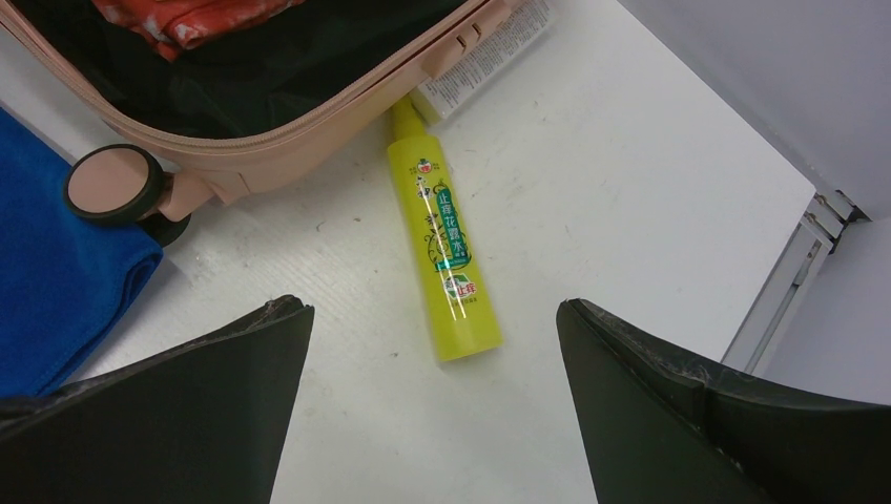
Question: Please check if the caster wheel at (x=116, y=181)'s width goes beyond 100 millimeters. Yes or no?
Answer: no

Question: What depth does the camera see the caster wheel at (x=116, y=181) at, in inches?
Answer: The camera is 10.6 inches from the caster wheel at (x=116, y=181).

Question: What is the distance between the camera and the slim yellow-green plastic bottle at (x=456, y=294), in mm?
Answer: The slim yellow-green plastic bottle at (x=456, y=294) sits about 319 millimeters away.

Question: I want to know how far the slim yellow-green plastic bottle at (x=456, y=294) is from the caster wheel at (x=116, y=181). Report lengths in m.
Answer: I'd say 0.223 meters.

